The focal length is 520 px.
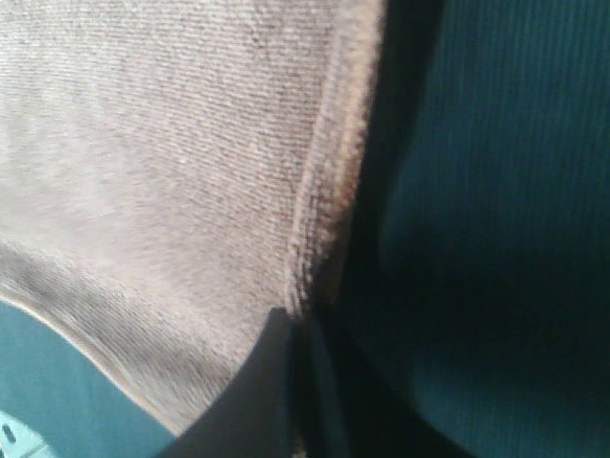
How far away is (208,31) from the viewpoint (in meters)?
0.120

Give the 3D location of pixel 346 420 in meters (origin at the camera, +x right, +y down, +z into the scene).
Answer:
(0.006, 0.027, 0.075)

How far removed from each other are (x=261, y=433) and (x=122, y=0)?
115 millimetres

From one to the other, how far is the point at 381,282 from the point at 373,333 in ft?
0.043

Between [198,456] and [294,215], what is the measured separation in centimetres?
6.0

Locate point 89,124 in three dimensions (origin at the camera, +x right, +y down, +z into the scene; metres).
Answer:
(-0.066, -0.032, 0.158)

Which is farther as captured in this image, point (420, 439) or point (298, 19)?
point (298, 19)

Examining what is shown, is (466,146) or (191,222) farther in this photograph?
(191,222)

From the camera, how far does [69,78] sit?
15.9cm

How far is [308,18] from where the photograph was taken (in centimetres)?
10.4

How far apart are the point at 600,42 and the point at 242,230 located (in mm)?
81

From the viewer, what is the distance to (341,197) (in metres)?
0.106

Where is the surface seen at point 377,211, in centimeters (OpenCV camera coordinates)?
(1.5, -0.3, 10.5)

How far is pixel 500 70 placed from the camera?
3.49 inches

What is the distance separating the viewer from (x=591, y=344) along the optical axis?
0.307ft

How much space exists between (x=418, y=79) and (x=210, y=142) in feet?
0.184

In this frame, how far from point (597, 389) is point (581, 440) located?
0.013m

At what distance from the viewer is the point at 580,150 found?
0.086 m

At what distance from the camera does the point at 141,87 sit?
0.458 feet

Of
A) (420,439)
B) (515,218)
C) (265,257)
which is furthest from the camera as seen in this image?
(265,257)

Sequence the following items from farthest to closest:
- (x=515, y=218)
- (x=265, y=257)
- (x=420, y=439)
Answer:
(x=265, y=257) → (x=515, y=218) → (x=420, y=439)

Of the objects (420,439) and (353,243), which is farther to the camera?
(353,243)

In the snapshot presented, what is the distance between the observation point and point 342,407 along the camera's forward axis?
0.078 metres
